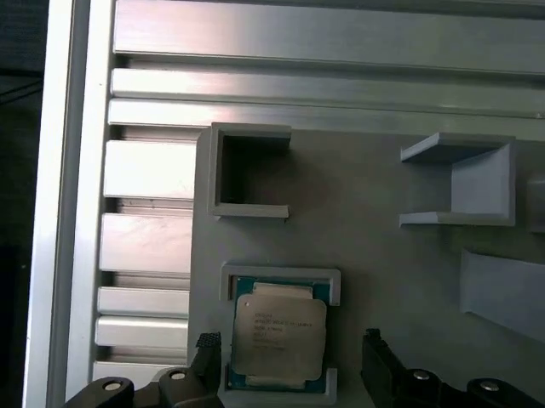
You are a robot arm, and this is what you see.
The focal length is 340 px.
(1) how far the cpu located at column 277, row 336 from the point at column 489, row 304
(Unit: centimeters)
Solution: 10.1 cm.
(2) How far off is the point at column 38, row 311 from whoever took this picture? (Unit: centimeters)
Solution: 18.0 cm.
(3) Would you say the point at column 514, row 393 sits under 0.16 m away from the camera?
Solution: Yes.
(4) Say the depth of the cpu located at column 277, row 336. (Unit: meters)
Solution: 0.159 m.
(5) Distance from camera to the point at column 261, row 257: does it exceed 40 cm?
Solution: No.
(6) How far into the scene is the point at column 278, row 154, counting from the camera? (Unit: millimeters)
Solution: 175 mm.
